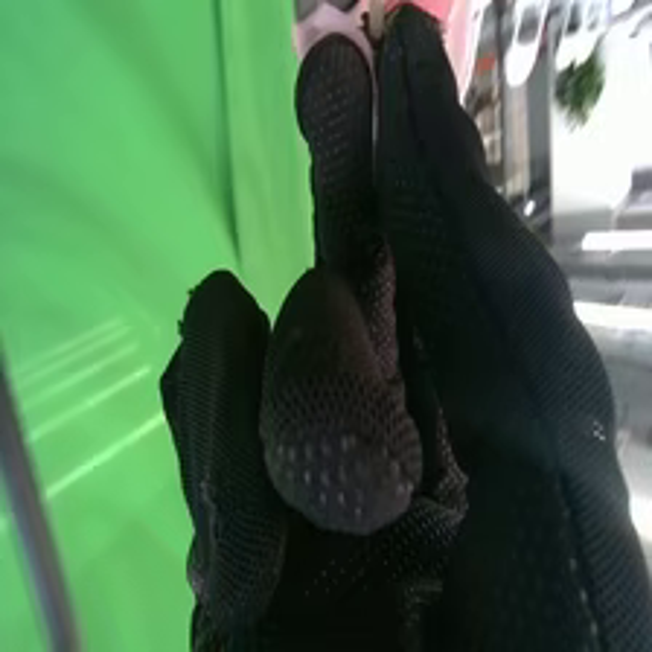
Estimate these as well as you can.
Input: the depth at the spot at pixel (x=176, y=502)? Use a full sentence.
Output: The distance from the camera to the spot at pixel (x=176, y=502) is 1160 mm.
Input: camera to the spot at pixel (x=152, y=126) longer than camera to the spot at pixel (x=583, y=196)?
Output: No
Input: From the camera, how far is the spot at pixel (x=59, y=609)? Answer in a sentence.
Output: The distance from the camera to the spot at pixel (x=59, y=609) comes out to 270 mm.
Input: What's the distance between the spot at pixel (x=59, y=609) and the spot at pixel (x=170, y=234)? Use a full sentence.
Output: The spot at pixel (x=170, y=234) lies at a distance from the spot at pixel (x=59, y=609) of about 942 mm.
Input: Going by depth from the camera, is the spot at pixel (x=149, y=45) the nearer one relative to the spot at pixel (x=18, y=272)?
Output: No
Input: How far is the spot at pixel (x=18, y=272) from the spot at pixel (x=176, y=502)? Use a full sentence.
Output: The actual distance between the spot at pixel (x=18, y=272) and the spot at pixel (x=176, y=502) is close to 594 mm.
